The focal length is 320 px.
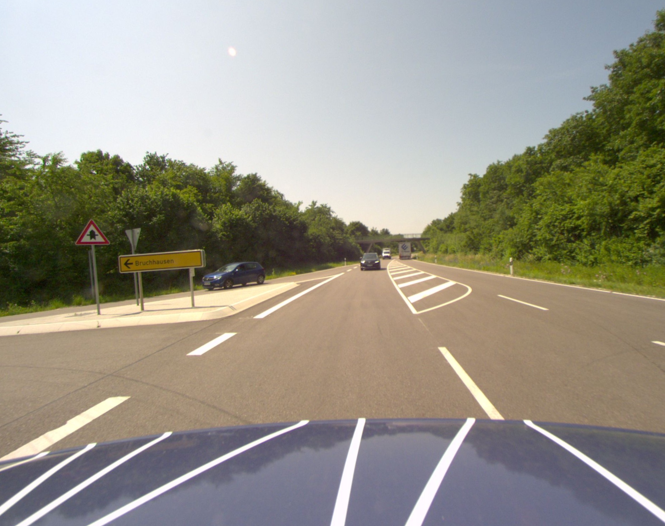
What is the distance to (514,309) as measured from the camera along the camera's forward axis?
8.68 metres

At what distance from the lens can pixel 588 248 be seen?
17920mm

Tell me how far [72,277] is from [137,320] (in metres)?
14.1

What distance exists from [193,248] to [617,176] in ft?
97.1

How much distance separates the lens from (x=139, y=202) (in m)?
23.3

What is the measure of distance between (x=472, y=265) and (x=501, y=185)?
38649 mm

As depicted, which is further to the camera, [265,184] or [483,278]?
[265,184]

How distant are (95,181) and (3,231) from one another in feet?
16.4

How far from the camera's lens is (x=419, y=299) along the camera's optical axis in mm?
11149

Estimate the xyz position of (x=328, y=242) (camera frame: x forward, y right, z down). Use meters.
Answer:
(52.66, -0.27, -3.30)

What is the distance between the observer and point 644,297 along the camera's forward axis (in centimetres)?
958

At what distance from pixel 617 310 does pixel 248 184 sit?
143 feet

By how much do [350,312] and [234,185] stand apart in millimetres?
35922

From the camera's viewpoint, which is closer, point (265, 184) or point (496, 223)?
point (496, 223)

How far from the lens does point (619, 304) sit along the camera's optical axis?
8.64 m

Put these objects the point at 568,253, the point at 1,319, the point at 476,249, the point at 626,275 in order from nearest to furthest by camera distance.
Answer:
the point at 626,275 < the point at 1,319 < the point at 568,253 < the point at 476,249

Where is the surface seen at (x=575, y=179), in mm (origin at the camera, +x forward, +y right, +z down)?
(18734, 15296, -5232)

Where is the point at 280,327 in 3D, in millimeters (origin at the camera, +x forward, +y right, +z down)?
(7761, -1161, 1519)

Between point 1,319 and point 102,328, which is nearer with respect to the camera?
point 102,328

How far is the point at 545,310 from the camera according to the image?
8300mm

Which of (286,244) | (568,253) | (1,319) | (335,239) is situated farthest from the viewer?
(335,239)

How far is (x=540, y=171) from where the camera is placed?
39.4 metres

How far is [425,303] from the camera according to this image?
405 inches
